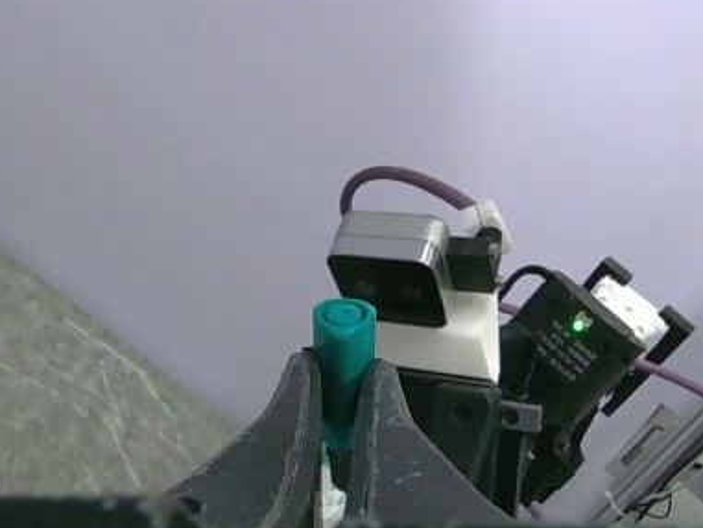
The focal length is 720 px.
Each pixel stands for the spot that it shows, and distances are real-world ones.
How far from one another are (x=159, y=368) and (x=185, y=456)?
0.136 metres

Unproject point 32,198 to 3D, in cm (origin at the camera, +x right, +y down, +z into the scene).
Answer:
(-35.9, -7.3, 82.9)

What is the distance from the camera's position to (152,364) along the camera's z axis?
0.787 m

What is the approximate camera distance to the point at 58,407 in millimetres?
626

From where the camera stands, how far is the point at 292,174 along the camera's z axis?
798mm

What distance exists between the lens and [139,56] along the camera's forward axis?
791mm

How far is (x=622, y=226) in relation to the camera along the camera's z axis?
2.557 ft

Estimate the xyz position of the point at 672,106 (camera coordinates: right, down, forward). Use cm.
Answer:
(34.0, -16.7, 75.4)

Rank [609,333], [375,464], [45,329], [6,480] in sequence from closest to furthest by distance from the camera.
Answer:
[375,464] < [609,333] < [6,480] < [45,329]

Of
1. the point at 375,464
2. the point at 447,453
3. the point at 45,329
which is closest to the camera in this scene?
the point at 375,464

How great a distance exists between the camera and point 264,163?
0.799m

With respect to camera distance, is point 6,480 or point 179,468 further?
point 179,468

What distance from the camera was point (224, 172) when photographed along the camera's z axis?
804 mm

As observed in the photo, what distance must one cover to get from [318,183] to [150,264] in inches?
8.42

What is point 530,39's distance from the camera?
0.754 m

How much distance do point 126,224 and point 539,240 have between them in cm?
46.2

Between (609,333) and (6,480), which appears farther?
(6,480)

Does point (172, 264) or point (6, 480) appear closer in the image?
point (6, 480)

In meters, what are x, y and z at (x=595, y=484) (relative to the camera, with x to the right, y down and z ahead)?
(0.292, 0.264, 0.844)

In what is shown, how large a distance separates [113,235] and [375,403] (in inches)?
30.19

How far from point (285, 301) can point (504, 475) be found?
0.578 meters

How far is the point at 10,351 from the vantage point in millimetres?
647

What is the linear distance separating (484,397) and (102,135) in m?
0.676
